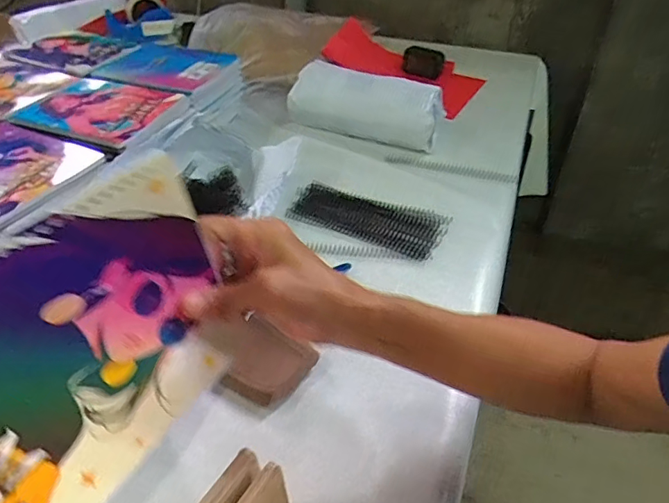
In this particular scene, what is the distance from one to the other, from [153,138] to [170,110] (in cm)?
6.8

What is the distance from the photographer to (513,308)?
171.4cm

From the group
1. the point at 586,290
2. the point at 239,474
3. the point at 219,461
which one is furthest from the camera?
the point at 586,290

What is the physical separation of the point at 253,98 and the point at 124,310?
752mm

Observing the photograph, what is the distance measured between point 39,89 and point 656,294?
1762 mm

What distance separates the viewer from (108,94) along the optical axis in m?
0.75

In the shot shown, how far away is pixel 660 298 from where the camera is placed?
62.26 inches

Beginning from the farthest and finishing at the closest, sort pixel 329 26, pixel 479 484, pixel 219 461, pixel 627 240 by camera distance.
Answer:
pixel 627 240 → pixel 479 484 → pixel 329 26 → pixel 219 461

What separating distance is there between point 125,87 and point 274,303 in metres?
0.63

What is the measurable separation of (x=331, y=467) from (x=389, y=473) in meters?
0.05

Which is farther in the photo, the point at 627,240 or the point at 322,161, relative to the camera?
the point at 627,240

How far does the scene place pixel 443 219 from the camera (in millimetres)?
669

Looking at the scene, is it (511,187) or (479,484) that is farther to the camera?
(479,484)

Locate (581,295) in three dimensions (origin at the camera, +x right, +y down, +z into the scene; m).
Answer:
(0.849, 0.151, 1.656)

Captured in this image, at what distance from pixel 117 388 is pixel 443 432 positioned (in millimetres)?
294

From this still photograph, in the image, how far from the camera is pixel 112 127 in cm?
66.1

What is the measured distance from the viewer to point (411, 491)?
40.8cm

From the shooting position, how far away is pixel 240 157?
0.76 metres

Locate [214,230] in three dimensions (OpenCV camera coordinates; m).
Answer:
(-0.077, -0.014, 0.309)

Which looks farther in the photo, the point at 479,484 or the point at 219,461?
the point at 479,484

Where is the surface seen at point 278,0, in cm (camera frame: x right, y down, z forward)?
(-16.3, -73.3, 140.9)

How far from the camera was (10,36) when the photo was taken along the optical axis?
1.30m

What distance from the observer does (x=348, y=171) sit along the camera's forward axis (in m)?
0.79
